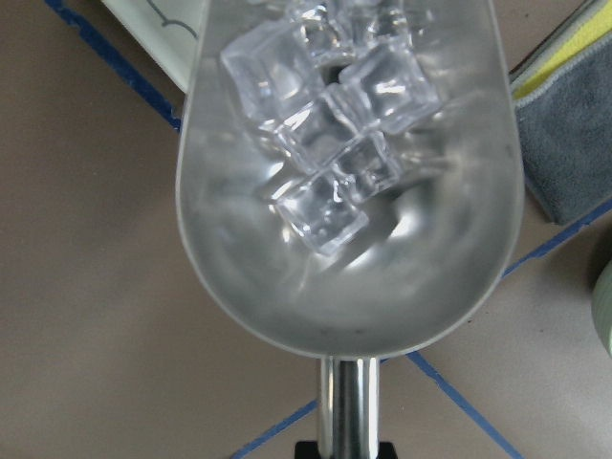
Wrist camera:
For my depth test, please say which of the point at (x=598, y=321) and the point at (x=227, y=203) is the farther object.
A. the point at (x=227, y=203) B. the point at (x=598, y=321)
B.
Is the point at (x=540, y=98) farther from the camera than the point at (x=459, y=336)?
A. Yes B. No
B.
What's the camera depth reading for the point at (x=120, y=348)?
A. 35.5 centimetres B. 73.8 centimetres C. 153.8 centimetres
A.
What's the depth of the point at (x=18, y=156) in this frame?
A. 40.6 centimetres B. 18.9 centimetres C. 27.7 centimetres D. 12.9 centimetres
C.
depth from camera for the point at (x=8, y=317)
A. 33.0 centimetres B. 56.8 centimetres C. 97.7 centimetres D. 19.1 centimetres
A.
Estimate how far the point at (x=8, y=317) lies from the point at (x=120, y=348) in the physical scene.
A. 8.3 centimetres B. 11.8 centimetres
A.
